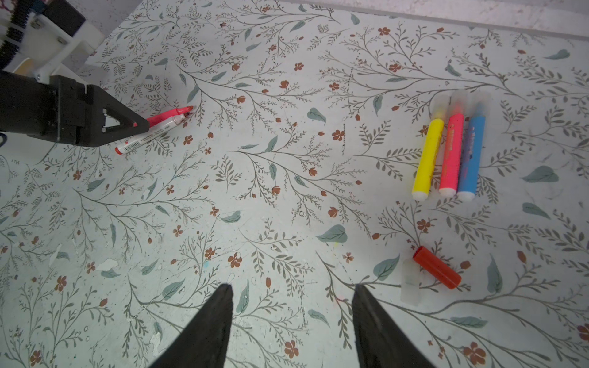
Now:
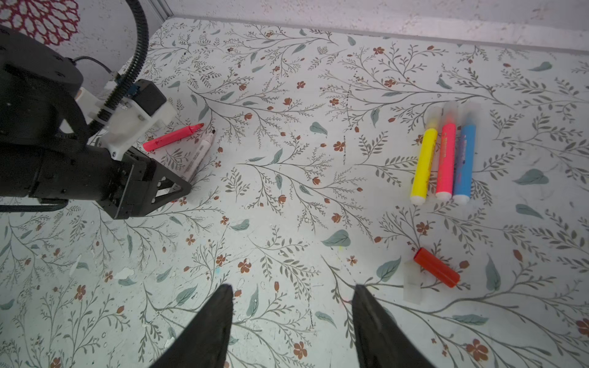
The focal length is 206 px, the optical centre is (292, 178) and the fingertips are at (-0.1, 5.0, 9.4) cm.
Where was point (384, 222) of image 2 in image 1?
[383, 218]
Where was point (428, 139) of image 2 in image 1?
[433, 130]
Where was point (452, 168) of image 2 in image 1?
[458, 163]
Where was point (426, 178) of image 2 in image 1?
[430, 172]
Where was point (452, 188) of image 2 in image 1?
[457, 184]
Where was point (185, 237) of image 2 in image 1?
[172, 228]
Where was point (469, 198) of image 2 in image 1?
[474, 195]
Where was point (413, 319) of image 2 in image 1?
[410, 320]
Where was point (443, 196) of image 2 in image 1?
[447, 192]
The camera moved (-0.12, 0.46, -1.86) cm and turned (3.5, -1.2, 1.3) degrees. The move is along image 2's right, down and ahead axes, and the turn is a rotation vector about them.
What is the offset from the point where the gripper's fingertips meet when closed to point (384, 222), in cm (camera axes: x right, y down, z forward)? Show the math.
Same point in image 1: (383, 218)
Lens distortion: small
Corrected for the turn = (383, 218) rotated by (-3.5, 1.2, -1.3) degrees = (391, 229)
Shift in x = 391 - 384 = 7 px, too small to triangulate
Depth ≈ 24.6 cm
Right of the camera ≈ 11.0 cm
Down from the camera ≈ 4.9 cm
From the fingertips = (right, down, depth) - fingertips = (11.0, 4.9, 24.6) - (-0.1, 5.0, 9.4) = (11.1, -0.1, 15.2) cm
Between the fingers? no
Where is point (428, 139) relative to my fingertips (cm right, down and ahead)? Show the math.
Same point in image 1: (433, 130)
Lens distortion: small
Corrected for the turn = (433, 130) rotated by (-3.5, 1.2, -1.3) degrees = (437, 139)
Shift in x = 437 - 428 = 9 px, too small to triangulate
Depth ≈ 26.1 cm
Right of the camera ≈ 17.2 cm
Down from the camera ≈ -4.7 cm
From the fingertips = (right, down, depth) - fingertips = (17.2, -4.7, 26.1) - (-0.1, 5.0, 9.4) = (17.3, -9.7, 16.7) cm
Between the fingers? no
